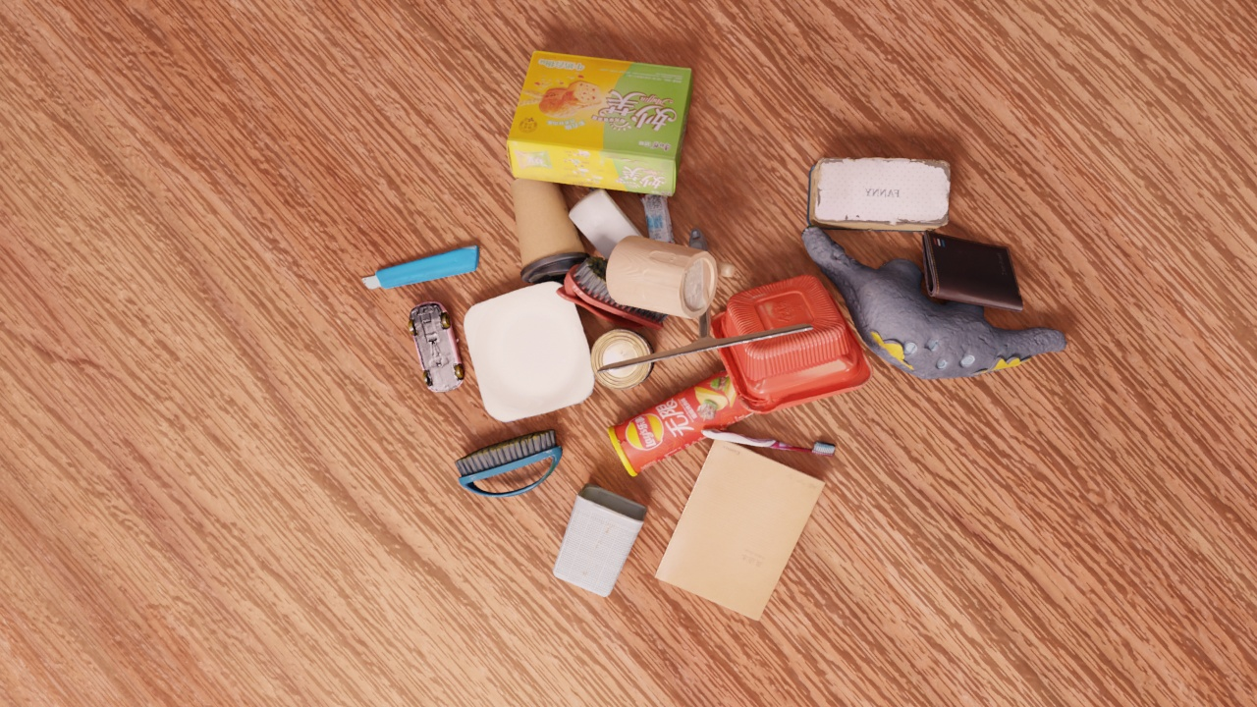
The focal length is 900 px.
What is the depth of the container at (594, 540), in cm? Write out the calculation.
Edges: (616, 494), (578, 587)
True span across the line of sight ≈ 12.9 cm
Span in pixels = √((616 - 578)² + (587 - 494)²) = 100 px
Depth = focal length · true span / span in pixels = 900 · 12.9 / 100 = 116.1 cm
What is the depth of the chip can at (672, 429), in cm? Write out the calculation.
Edges: (616, 454), (736, 391)
True span across the line of sight ≈ 17.3 cm
Span in pixels = √((736 - 616)² + (454 - 391)²) = 136 px
Depth = focal length · true span / span in pixels = 900 · 17.3 / 136 = 114.5 cm
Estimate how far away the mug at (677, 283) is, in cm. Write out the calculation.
Edges: (613, 249), (734, 275)
True span across the line of sight ≈ 14.5 cm
Span in pixels = √((734 - 613)² + (275 - 249)²) = 124 px
Depth = focal length · true span / span in pixels = 900 · 14.5 / 124 = 105.2 cm
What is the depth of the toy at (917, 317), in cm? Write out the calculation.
Edges: (803, 231), (1058, 352)
True span across the line of sight ≈ 35.1 cm
Span in pixels = √((1058 - 803)² + (352 - 231)²) = 282 px
Depth = focal length · true span / span in pixels = 900 · 35.1 / 282 = 112.0 cm
